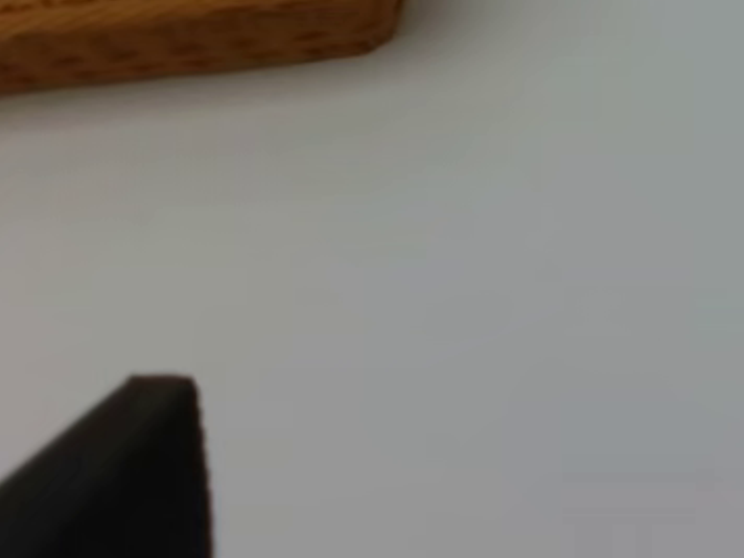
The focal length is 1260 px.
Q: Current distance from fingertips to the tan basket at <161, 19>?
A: The fingertips are 0.396m from the tan basket at <161, 19>.
